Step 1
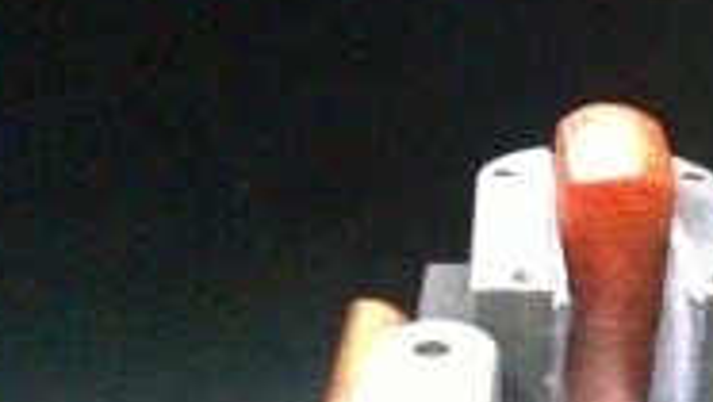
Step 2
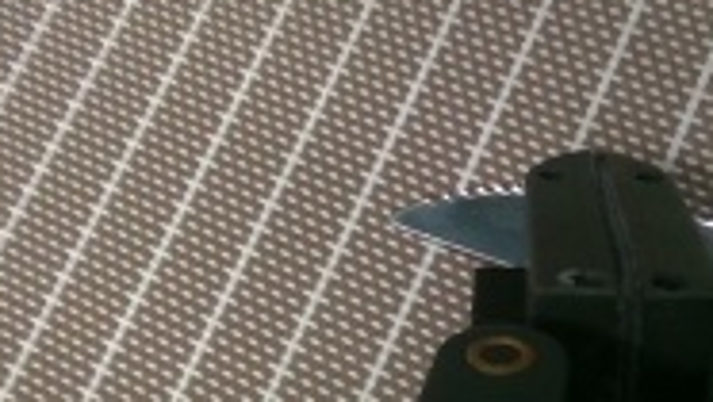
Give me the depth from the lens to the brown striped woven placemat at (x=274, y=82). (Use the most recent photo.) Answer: 13.2 cm
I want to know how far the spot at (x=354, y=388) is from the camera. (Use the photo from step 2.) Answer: 12.0 cm
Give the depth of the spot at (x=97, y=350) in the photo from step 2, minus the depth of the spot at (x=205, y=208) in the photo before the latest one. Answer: -100.0 cm
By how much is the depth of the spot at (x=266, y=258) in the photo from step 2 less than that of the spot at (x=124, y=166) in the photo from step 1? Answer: 96.1 cm
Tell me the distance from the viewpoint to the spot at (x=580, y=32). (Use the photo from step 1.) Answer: 118.1 cm
